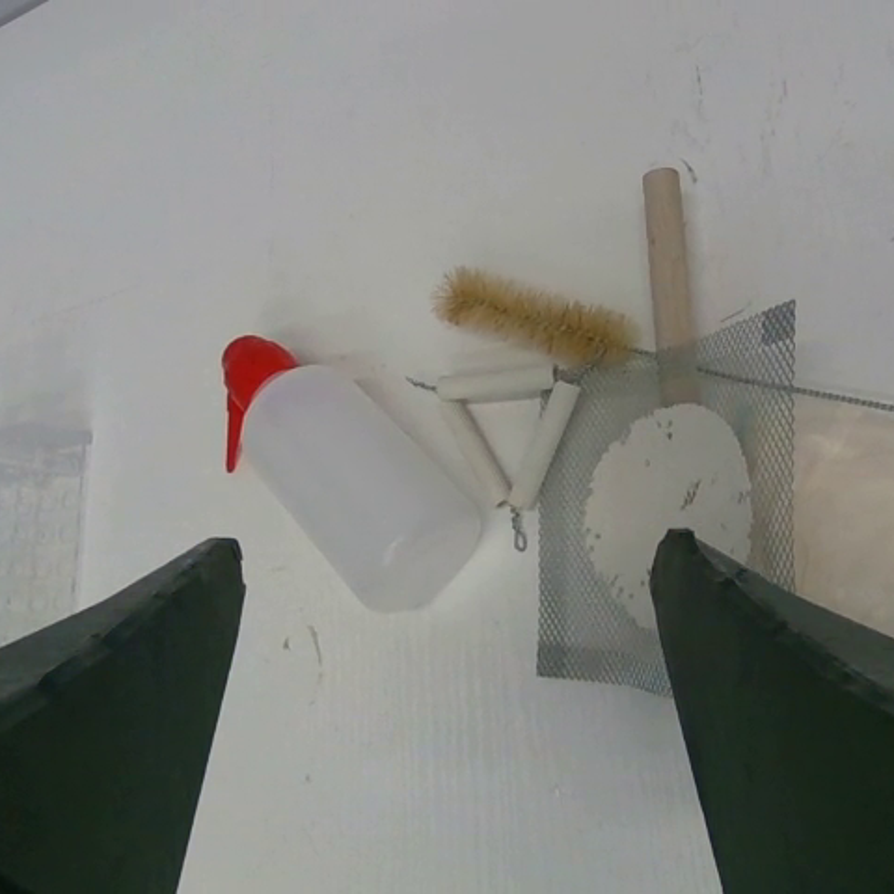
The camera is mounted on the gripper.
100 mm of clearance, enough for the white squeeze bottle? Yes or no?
yes
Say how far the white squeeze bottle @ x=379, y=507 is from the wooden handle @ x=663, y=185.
approximately 168 mm
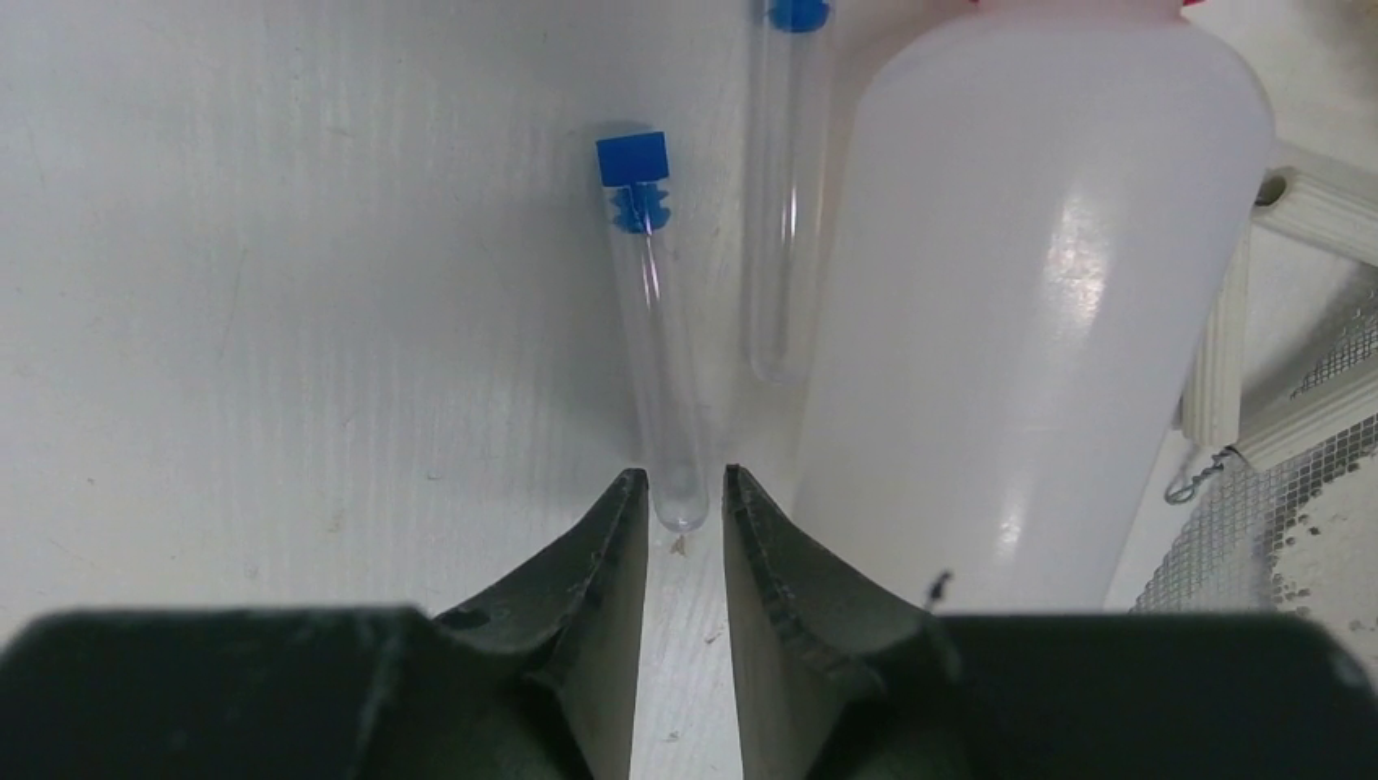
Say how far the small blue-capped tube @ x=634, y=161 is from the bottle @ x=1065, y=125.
approximately 70 mm
